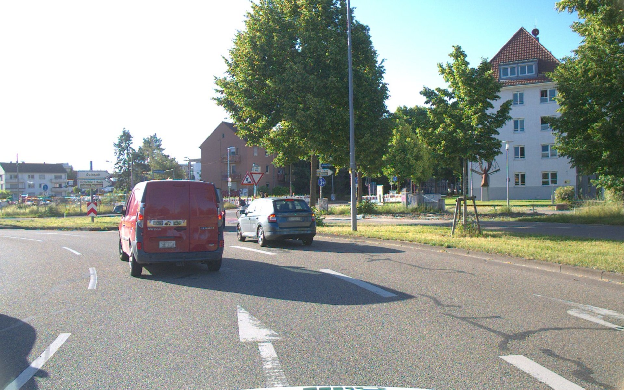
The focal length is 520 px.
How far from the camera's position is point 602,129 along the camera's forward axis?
19.2 metres

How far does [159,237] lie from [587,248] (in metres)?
9.78

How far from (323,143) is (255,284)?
13315 millimetres

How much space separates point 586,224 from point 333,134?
1036cm

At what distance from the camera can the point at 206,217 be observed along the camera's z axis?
968cm

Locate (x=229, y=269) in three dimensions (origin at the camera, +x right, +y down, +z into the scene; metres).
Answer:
(-1.65, 1.40, 9.88)

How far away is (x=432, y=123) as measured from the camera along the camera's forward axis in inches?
698

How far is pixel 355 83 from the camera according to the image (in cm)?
2202

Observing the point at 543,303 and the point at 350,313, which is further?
the point at 543,303

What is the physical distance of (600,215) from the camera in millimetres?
20467

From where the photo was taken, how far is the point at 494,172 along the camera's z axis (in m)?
56.4

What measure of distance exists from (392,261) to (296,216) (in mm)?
4384

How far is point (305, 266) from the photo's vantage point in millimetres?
11017

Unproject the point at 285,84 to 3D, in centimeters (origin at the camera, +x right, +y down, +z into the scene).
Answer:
(-132, -432, 2209)

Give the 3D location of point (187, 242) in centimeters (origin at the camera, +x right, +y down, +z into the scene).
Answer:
(-235, 88, 952)

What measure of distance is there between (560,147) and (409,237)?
10728 millimetres

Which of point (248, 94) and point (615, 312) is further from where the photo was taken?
point (248, 94)

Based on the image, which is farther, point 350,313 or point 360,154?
point 360,154

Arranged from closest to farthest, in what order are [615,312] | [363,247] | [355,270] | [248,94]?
[615,312]
[355,270]
[363,247]
[248,94]

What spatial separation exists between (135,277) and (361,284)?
13.7ft

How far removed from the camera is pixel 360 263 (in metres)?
11.4

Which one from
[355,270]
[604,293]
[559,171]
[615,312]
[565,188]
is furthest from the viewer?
[559,171]

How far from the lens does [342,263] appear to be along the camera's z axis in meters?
11.4
